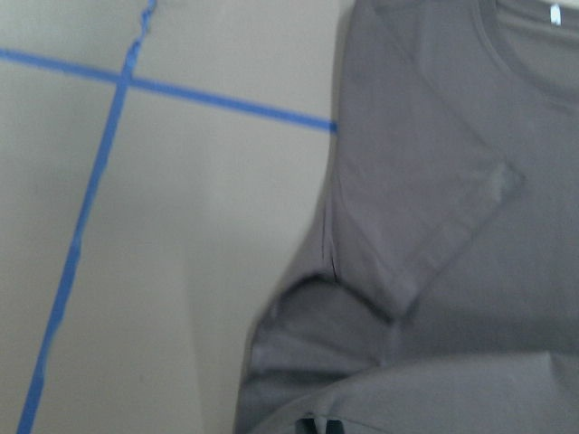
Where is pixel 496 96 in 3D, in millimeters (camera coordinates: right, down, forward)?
(179, -107, 365)

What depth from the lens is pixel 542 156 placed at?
363 mm

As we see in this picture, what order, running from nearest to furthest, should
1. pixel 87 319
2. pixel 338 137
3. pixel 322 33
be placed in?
pixel 87 319, pixel 338 137, pixel 322 33

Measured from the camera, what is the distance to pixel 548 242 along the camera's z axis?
34.8 cm

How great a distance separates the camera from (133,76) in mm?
355

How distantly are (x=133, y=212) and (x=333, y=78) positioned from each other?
0.667 feet

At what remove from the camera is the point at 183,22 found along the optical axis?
14.55 inches

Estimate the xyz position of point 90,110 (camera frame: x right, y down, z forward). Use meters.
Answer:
(-0.164, -0.090, 0.346)

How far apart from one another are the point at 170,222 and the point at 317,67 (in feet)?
0.607

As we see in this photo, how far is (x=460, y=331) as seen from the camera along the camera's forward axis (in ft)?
1.060

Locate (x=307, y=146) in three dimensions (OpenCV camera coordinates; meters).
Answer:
(0.014, -0.062, 0.352)

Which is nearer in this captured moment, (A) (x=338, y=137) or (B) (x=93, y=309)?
(B) (x=93, y=309)

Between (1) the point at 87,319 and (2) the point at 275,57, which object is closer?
(1) the point at 87,319

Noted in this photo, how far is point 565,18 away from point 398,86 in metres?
0.186

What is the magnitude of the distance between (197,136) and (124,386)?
0.660ft

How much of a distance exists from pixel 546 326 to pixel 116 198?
1.170 feet

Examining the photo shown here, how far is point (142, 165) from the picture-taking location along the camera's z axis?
1.117 ft

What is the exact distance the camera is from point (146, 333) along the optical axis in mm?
315

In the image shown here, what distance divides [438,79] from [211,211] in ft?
0.727

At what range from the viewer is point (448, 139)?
0.351 m

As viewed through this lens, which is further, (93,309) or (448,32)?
(448,32)

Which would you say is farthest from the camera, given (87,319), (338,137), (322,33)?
(322,33)

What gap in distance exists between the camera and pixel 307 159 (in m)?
0.350
